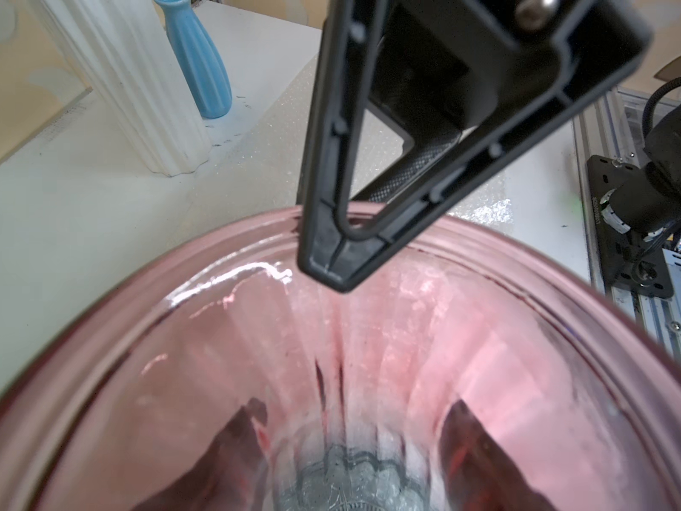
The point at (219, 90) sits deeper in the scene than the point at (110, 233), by 0.059 meters.
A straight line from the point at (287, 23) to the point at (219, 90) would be 0.263 meters long.
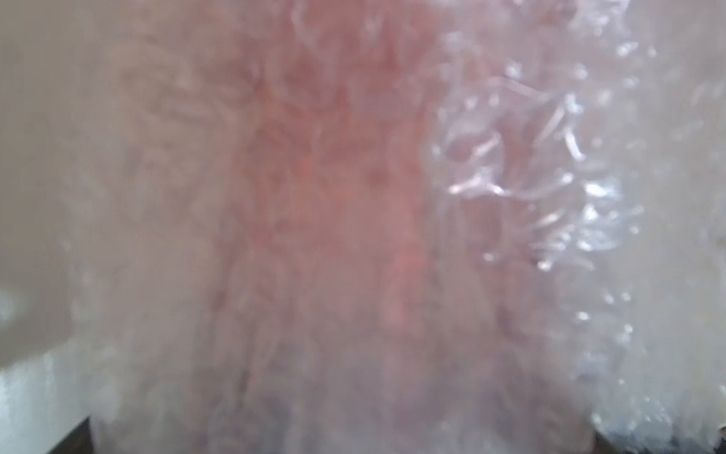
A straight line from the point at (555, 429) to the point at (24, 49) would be 0.151 meters long.
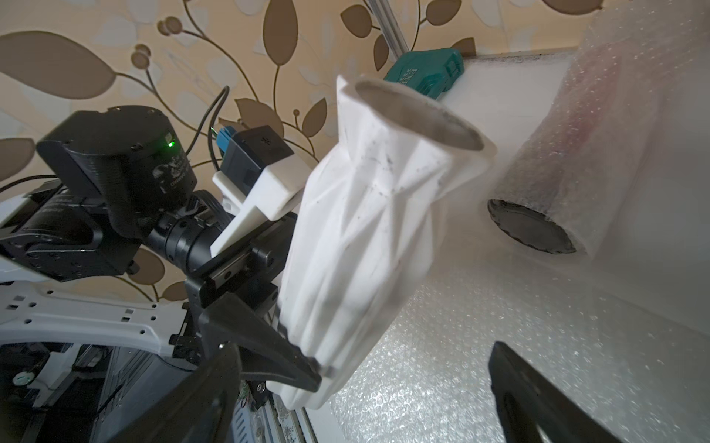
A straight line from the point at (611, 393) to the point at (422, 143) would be 0.288 meters long.
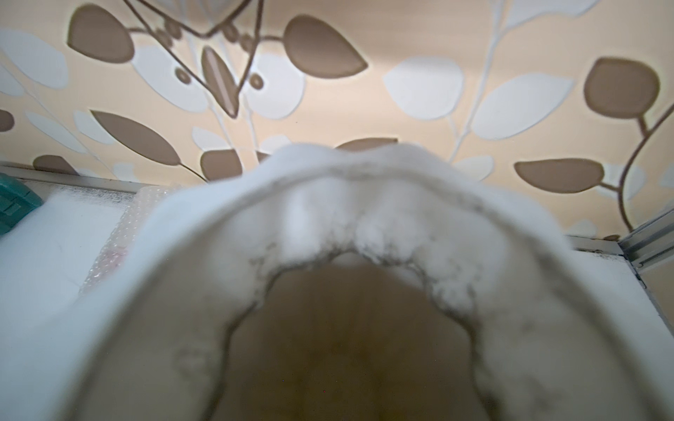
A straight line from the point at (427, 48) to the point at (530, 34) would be 0.085 meters long.
